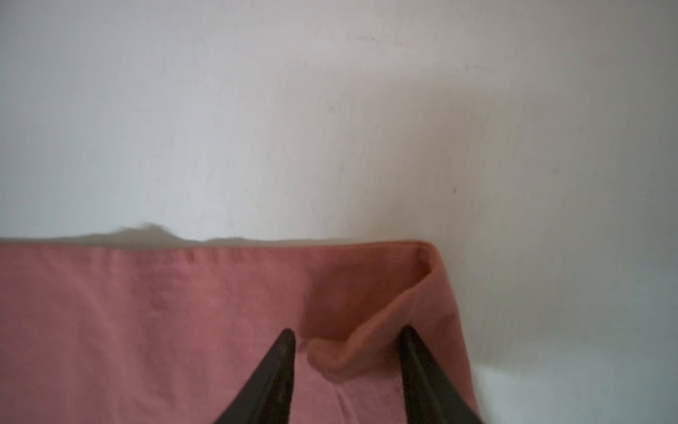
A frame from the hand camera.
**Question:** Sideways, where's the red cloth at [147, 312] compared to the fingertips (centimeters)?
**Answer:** 9.1 cm to the left.

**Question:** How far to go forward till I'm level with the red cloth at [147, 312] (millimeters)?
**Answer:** 16 mm.

